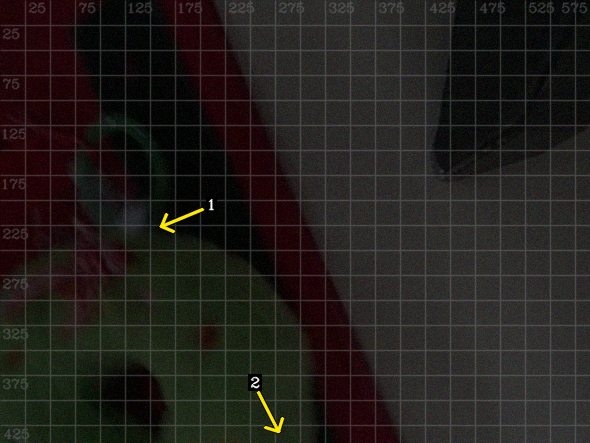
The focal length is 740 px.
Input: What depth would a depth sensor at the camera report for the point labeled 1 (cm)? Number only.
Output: 12.5
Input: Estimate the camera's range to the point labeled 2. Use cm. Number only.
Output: 10.6
